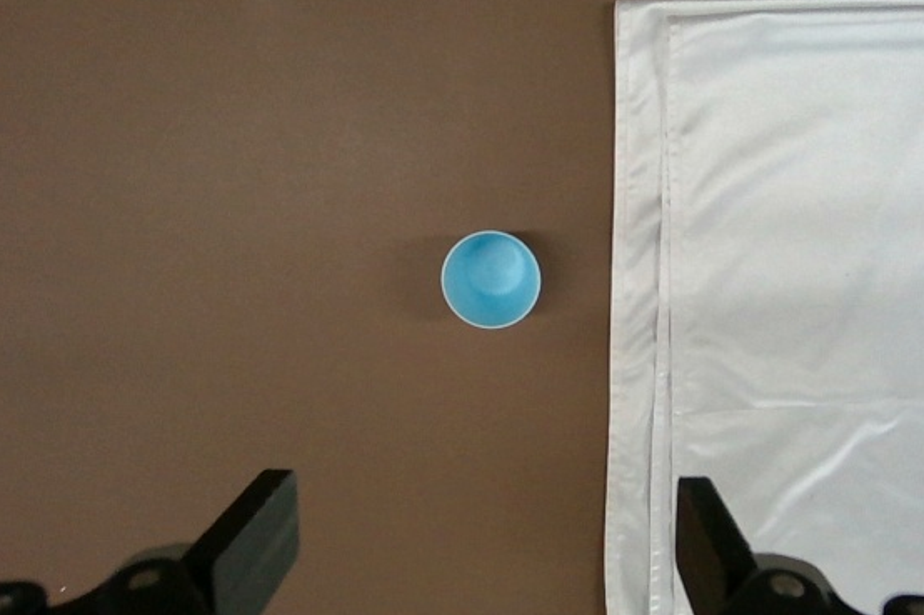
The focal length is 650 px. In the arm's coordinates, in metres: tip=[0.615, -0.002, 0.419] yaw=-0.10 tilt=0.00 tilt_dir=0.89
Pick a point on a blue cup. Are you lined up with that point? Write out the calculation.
Blue cup: pixel (492, 279)
Where the gripper would land: (517, 295)
Offset right in the image ≈ -0.021 m
Offset up in the image ≈ 0.012 m
Image right, in the arm's axes = (cos(yaw), sin(yaw)) = (cos(-0.10), sin(-0.10)) = (0.995, -0.100)
Image up, in the arm's axes = (-sin(yaw), cos(yaw)) = (0.100, 0.995)
Move = offset right * image right + offset up * image up = -0.021 * (0.995, -0.100) + 0.012 * (0.100, 0.995) = (-0.020, 0.014) m
Goal = tip + move = (0.615, -0.002) + (-0.020, 0.014) = (0.595, 0.012) m
Distance to move = sqrt((-0.020)^2 + 0.014^2) = 0.024 m
Lined up (within 0.02 m)? 0.024 >= 0.02, so no
